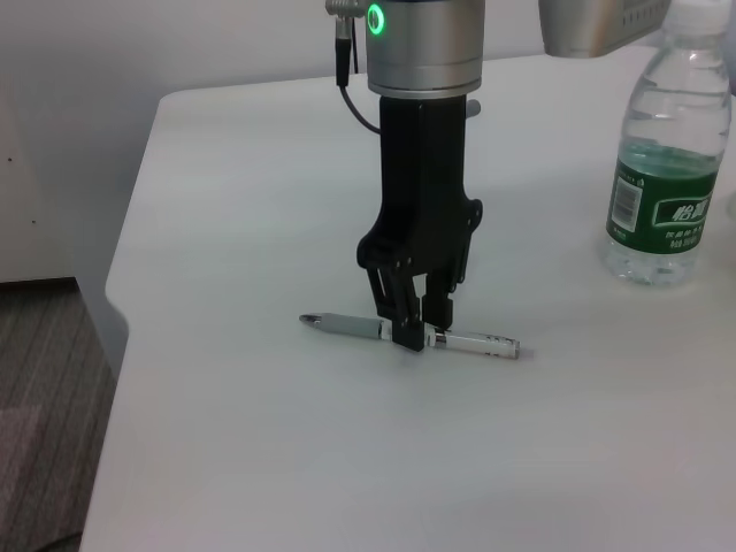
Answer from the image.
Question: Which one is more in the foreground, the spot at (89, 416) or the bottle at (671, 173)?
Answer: The bottle at (671, 173).

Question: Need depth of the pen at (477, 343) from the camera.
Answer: ~41 cm.

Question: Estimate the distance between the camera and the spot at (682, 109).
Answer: ~40 cm.

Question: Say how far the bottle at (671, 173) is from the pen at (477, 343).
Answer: ~15 cm.

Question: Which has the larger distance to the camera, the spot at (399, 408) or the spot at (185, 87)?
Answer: The spot at (185, 87).

